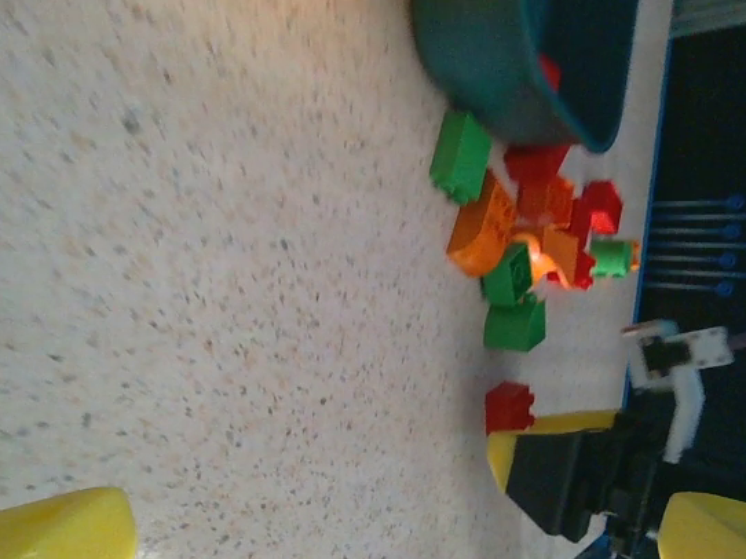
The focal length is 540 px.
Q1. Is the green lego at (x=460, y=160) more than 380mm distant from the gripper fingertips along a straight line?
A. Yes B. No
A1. B.

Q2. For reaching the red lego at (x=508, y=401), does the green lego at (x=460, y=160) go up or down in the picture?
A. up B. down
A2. B.

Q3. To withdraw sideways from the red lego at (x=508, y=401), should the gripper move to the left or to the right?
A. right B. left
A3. B.

